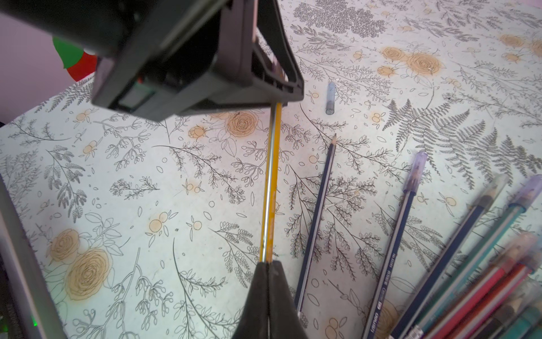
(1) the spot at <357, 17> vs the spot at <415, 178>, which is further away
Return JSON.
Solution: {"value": "spot at <357, 17>"}
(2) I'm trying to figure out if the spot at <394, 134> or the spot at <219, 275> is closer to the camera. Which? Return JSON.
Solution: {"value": "spot at <219, 275>"}
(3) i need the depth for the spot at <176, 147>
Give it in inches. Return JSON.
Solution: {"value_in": 8.9}
